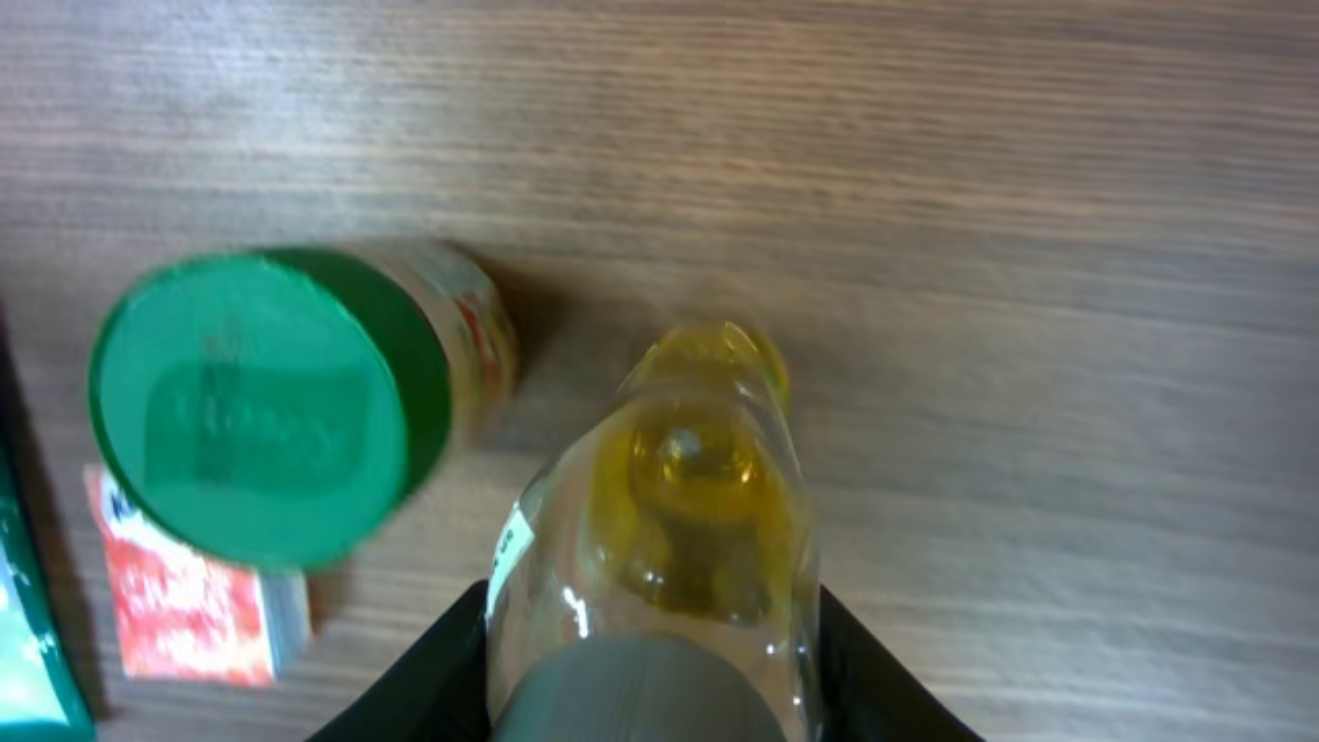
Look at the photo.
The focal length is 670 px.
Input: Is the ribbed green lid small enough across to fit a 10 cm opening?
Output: yes
